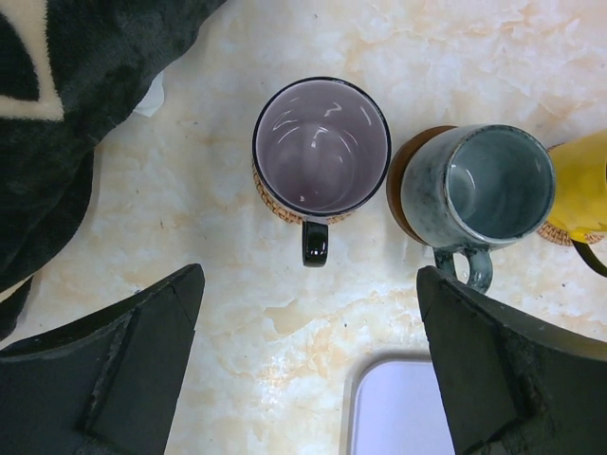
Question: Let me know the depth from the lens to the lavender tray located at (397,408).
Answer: 32.8 cm.

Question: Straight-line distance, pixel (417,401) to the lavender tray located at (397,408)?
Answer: 1.9 cm.

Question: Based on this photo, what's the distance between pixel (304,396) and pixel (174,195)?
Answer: 20.8 cm.

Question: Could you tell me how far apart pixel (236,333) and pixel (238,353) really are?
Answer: 1.7 cm.

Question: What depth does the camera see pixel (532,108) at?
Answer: 34.4 cm.

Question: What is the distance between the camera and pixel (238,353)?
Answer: 31.8 cm.

